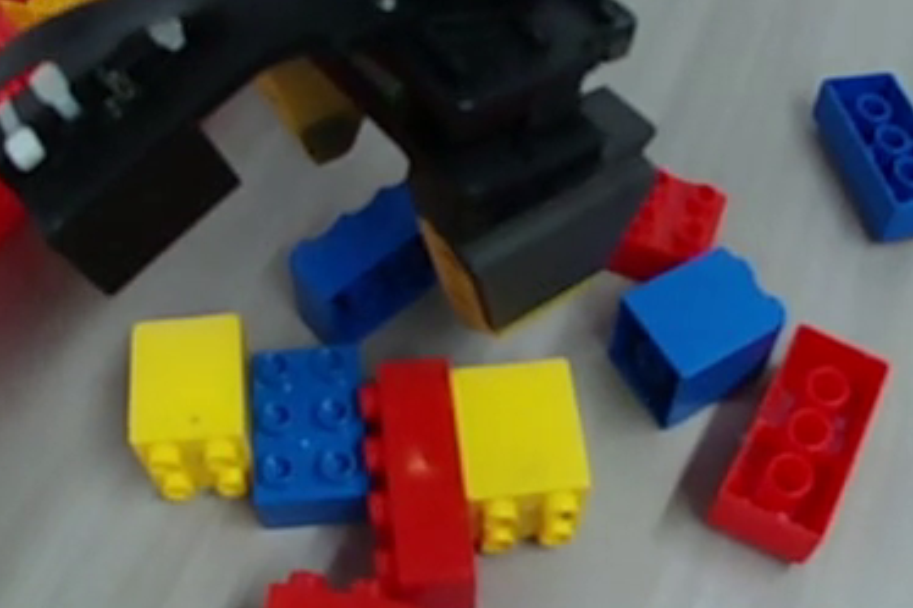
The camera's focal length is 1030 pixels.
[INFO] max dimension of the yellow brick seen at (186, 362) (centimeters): 5.1
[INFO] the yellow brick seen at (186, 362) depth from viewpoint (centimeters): 27.1
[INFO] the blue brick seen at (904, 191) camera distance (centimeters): 33.7
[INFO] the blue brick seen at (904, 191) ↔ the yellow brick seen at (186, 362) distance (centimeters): 24.2
